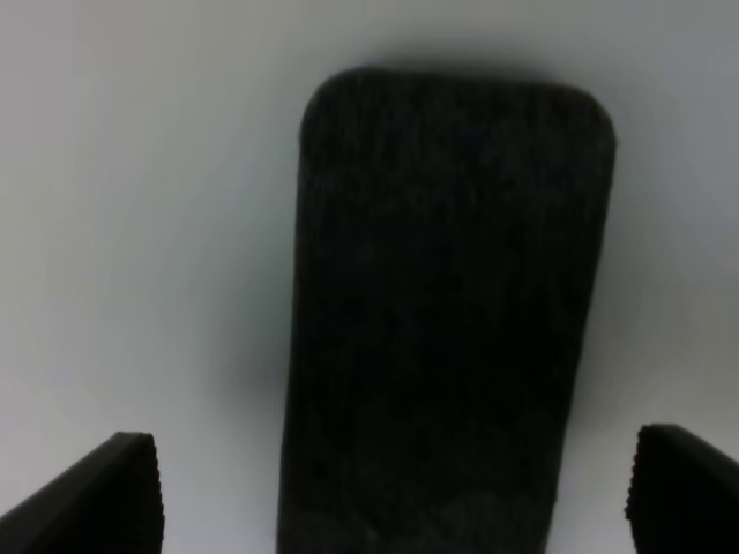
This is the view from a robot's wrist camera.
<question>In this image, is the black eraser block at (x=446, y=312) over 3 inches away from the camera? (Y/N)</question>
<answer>Y</answer>
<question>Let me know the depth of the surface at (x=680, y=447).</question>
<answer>4.2 inches</answer>
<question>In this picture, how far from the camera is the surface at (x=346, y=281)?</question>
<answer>4.7 inches</answer>
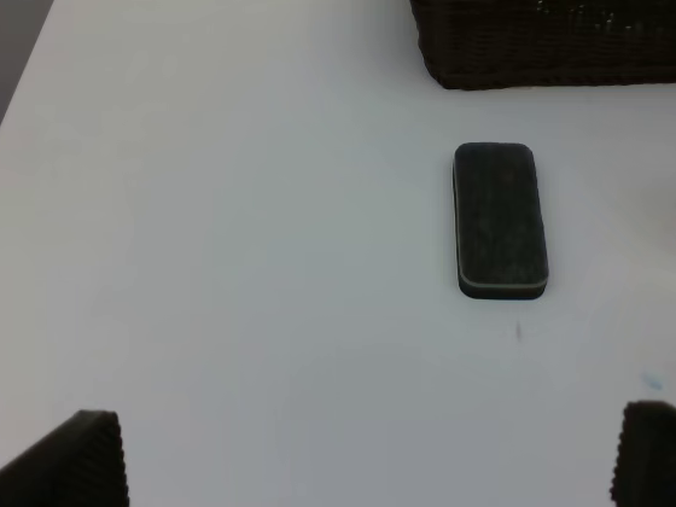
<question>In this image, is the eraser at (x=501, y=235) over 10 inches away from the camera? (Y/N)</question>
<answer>Y</answer>
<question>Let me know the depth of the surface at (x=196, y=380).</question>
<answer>15.9 inches</answer>
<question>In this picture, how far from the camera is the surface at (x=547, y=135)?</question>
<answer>19.4 inches</answer>
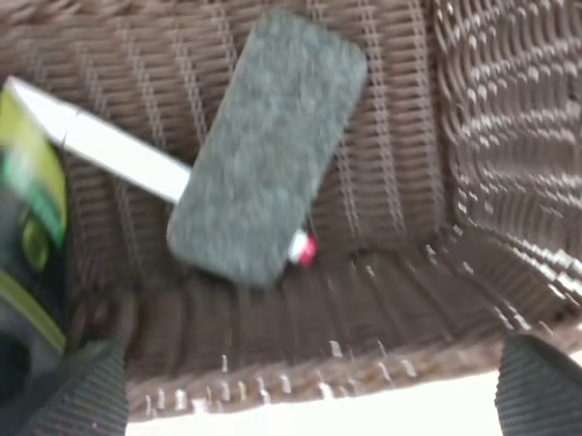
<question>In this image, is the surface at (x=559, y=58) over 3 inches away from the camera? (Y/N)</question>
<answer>Y</answer>
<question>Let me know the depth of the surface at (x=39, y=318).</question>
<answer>7.1 inches</answer>
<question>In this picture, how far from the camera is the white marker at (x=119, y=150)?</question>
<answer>9.1 inches</answer>
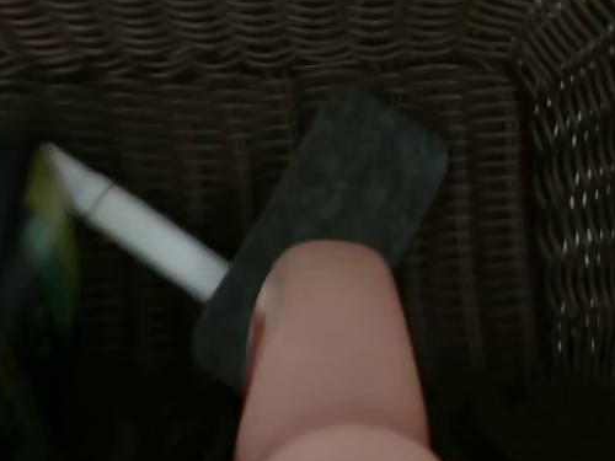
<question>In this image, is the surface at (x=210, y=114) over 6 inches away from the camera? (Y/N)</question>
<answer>Y</answer>
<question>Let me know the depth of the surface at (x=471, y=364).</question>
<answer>11.1 inches</answer>
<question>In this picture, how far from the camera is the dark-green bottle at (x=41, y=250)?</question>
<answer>8.8 inches</answer>
